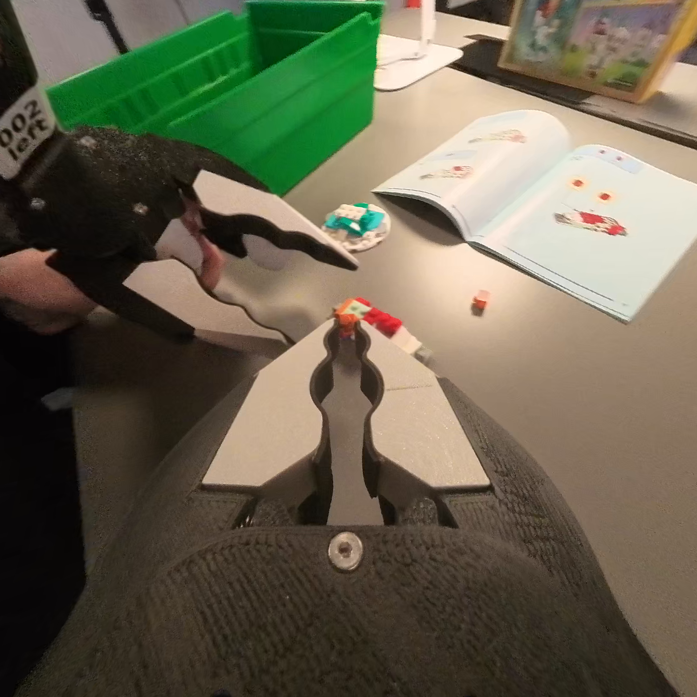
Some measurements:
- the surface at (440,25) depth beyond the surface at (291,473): 48.3 centimeters
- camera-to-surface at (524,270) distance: 23.0 centimeters
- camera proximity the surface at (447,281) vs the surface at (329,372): the surface at (329,372)
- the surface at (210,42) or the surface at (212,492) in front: the surface at (212,492)
